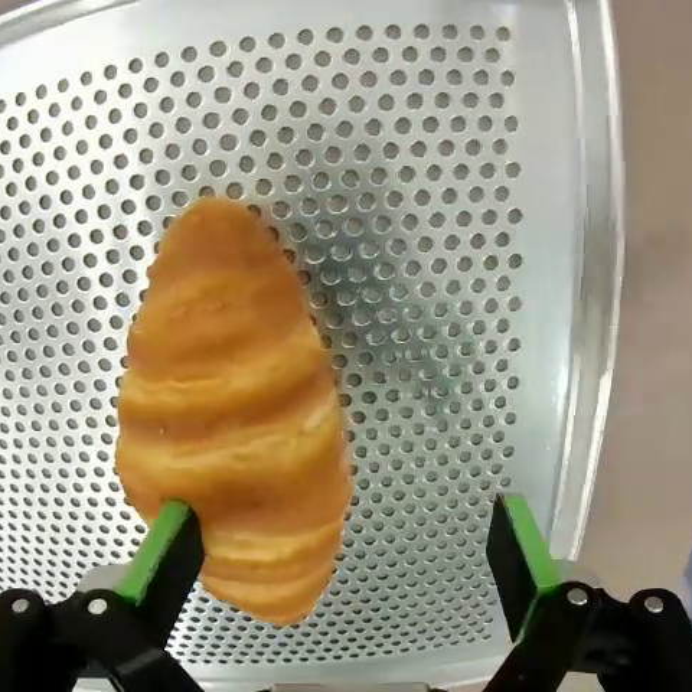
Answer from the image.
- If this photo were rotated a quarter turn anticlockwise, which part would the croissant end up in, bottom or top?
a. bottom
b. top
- a.
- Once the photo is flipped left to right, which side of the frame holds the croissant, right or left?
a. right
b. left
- a.
